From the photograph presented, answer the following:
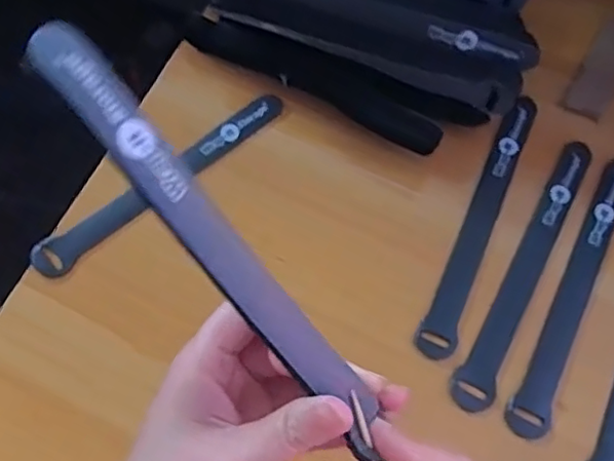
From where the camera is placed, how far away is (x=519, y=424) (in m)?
0.372

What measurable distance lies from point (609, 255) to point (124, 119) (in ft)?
1.102

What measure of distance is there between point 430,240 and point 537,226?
0.071 metres

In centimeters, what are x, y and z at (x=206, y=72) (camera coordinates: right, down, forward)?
(-7.7, -12.0, 48.9)

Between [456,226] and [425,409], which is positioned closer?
[425,409]

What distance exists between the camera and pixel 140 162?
214 millimetres

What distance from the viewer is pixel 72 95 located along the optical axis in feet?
0.666

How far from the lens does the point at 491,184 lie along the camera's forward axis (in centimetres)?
44.2

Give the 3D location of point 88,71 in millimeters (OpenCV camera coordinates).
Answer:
(-72, -52, 208)

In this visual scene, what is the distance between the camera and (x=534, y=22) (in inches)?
19.96

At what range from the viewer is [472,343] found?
0.391 metres

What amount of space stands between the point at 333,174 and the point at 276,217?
55 millimetres

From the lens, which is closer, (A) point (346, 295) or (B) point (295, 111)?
(A) point (346, 295)

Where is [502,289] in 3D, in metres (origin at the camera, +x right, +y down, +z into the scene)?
(0.126, 0.038, 0.408)

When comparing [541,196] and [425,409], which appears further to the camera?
[541,196]

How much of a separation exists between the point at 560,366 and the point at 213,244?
25.8 cm

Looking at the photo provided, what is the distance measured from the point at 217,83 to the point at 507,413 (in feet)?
1.031

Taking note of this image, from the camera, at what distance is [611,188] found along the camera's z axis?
441 mm

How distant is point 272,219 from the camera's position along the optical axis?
41.4 cm

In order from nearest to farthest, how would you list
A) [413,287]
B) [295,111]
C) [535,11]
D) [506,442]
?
[506,442]
[413,287]
[295,111]
[535,11]

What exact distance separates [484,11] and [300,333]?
0.285m

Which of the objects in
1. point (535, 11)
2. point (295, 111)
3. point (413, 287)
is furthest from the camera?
point (535, 11)

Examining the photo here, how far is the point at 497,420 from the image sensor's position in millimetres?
372
